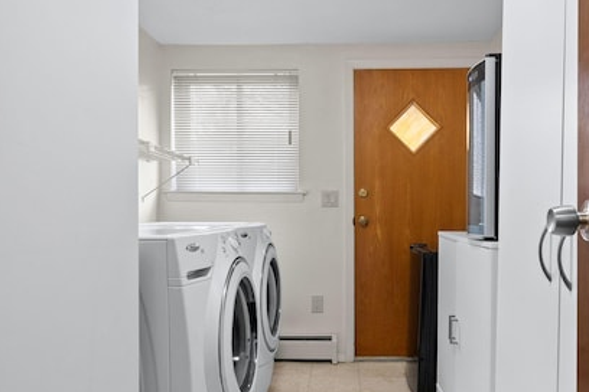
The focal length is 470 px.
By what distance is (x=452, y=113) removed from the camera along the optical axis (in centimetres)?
324

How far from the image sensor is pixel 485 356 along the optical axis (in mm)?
1541

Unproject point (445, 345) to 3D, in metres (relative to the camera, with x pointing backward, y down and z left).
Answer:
(-2.21, 0.73, -0.73)

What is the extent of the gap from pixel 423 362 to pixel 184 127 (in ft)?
7.39

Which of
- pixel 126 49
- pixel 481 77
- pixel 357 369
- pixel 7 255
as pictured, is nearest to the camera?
pixel 7 255

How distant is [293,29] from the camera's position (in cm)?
310

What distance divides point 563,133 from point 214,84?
278 centimetres

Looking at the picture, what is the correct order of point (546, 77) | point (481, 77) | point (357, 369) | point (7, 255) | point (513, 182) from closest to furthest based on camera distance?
point (7, 255)
point (546, 77)
point (513, 182)
point (481, 77)
point (357, 369)

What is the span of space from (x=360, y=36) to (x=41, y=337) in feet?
9.72

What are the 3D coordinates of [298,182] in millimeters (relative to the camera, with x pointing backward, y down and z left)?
(-3328, -90, -30)

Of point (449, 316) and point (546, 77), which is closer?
point (546, 77)

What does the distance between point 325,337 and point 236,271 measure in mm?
1822

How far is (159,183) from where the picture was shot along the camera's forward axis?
11.0ft

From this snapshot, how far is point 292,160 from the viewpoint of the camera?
3.36m

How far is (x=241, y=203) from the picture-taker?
132 inches

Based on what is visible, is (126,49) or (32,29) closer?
(32,29)

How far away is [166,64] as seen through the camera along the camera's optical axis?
3442 mm

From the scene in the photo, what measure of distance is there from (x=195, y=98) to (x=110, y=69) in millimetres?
2748

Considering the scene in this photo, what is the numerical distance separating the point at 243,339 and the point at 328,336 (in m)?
1.55

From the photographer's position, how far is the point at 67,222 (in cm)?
64

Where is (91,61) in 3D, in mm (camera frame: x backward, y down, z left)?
(-713, -192, 291)

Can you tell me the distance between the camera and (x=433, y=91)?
3.26 metres
